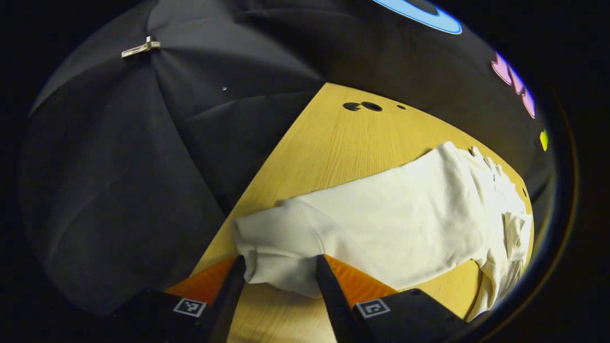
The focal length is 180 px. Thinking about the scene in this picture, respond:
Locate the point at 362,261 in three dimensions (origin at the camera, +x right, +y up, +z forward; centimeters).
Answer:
(5.8, -9.6, 14.6)

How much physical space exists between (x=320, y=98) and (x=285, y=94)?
11.3cm

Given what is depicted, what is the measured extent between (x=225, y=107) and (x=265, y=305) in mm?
471

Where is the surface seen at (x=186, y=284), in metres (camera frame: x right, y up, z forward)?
(-0.069, -0.077, 0.070)

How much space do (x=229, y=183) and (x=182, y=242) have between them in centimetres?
24.2

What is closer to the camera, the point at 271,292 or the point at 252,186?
the point at 271,292

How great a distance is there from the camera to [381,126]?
0.341 meters

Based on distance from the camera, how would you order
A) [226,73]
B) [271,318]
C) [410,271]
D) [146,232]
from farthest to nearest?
[226,73]
[146,232]
[410,271]
[271,318]

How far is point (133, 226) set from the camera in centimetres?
23.8

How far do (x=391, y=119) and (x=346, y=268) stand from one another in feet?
1.241

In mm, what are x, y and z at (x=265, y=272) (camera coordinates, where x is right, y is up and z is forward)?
(-30, -92, 121)

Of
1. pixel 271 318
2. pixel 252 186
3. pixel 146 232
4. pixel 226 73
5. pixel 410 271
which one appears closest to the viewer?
pixel 271 318

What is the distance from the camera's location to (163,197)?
32.0 cm

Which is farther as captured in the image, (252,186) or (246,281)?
(252,186)

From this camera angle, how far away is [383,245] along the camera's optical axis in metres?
0.161

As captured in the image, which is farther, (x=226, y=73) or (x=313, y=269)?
(x=226, y=73)

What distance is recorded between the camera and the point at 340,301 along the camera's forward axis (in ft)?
0.237

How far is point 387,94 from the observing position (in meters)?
0.453

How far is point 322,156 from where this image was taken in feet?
0.853

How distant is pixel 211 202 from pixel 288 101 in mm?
397

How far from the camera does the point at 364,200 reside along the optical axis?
0.654 feet

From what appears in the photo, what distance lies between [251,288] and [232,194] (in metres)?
0.429

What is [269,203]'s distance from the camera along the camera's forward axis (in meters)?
0.195
